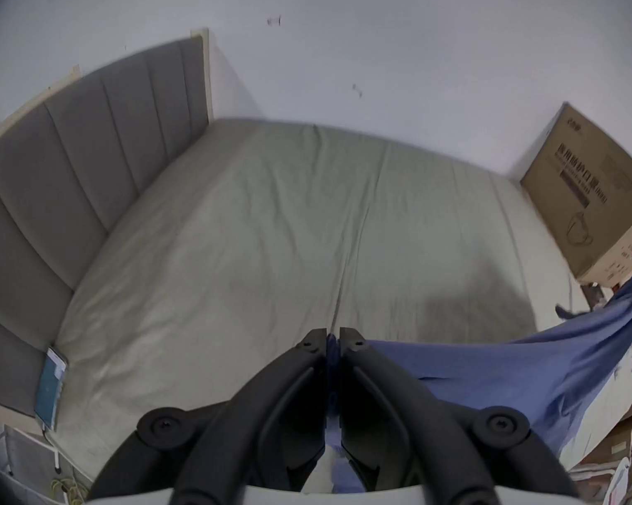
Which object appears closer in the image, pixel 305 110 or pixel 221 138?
pixel 221 138

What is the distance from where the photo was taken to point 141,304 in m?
0.358

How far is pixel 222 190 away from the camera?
55.0cm

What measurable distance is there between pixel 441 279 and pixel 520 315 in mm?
241

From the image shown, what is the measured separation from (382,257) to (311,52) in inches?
28.57

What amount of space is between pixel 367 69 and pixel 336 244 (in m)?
0.649

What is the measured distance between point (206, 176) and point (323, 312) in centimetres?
47.4

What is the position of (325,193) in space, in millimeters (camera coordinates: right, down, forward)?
(23, -147, 579)

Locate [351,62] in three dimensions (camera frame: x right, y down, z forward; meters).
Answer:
(0.113, -0.650, 0.628)

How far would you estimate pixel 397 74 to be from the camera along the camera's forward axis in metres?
0.638

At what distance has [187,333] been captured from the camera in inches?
13.58

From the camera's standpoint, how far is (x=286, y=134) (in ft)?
2.485

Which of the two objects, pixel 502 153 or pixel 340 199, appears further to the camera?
pixel 502 153

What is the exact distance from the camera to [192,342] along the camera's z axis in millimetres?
338

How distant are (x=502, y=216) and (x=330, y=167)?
61.3cm

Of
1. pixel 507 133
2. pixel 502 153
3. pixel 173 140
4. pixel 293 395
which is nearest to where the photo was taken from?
pixel 293 395

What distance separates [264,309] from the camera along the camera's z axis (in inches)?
15.33

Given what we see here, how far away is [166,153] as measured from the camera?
59.2 centimetres

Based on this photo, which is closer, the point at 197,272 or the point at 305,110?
the point at 197,272

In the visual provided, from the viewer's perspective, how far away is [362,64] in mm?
629

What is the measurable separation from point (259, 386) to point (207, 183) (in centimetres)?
60.5

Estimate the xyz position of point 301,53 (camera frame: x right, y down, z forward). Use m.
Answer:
(-0.063, -0.681, 0.621)

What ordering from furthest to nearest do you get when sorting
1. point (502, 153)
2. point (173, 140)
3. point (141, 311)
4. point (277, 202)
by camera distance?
point (502, 153) > point (173, 140) > point (277, 202) > point (141, 311)
